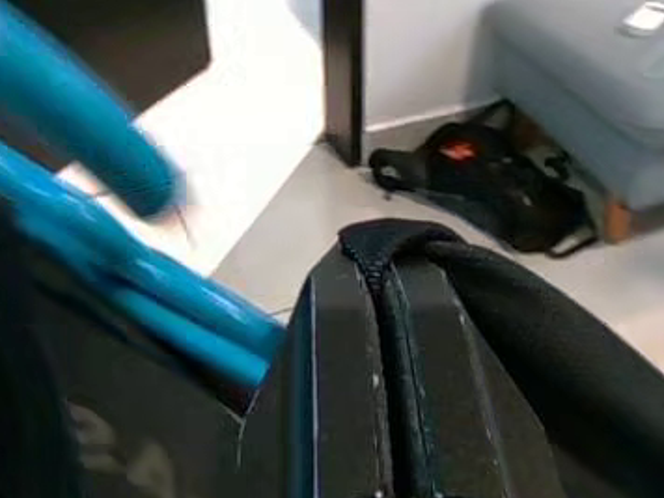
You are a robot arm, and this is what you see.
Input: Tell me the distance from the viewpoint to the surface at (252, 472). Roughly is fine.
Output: It's 7 cm away.
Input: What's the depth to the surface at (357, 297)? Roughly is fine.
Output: The surface at (357, 297) sits about 9 cm away.
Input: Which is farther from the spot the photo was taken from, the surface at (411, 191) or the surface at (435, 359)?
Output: My answer is the surface at (411, 191).
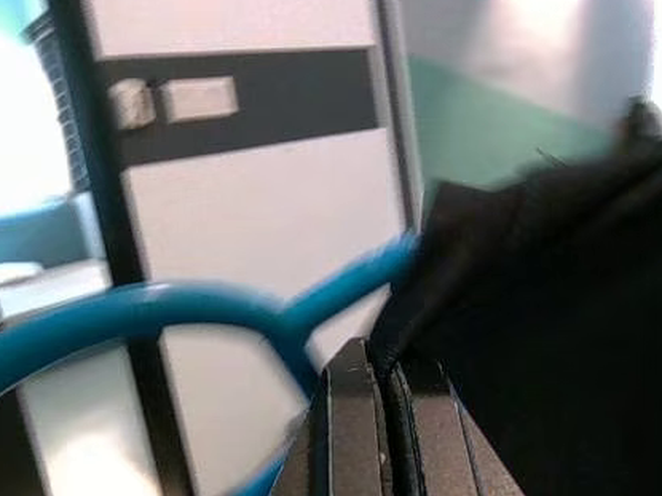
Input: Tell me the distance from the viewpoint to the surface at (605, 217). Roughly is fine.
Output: It's 12 cm away.
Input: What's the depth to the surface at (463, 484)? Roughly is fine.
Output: The surface at (463, 484) sits about 7 cm away.
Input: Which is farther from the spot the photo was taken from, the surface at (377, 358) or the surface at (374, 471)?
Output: My answer is the surface at (377, 358).
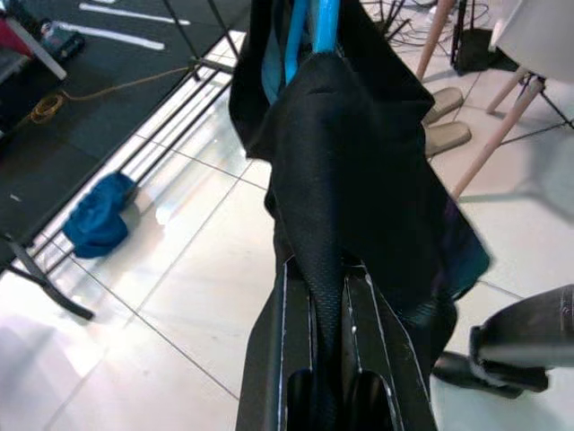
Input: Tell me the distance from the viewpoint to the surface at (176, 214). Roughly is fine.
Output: It's 129 cm away.
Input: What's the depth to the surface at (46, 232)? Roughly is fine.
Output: The surface at (46, 232) sits about 141 cm away.
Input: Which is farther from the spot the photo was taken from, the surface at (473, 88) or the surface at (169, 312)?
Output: My answer is the surface at (473, 88).
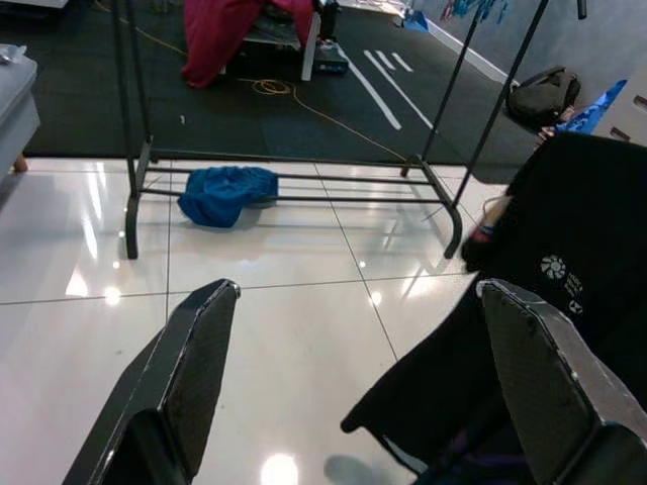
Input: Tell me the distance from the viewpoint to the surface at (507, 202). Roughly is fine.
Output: It's 48 cm away.
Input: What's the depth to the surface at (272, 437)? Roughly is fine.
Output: The surface at (272, 437) sits about 86 cm away.
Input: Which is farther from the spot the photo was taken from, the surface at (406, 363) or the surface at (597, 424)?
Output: My answer is the surface at (406, 363).
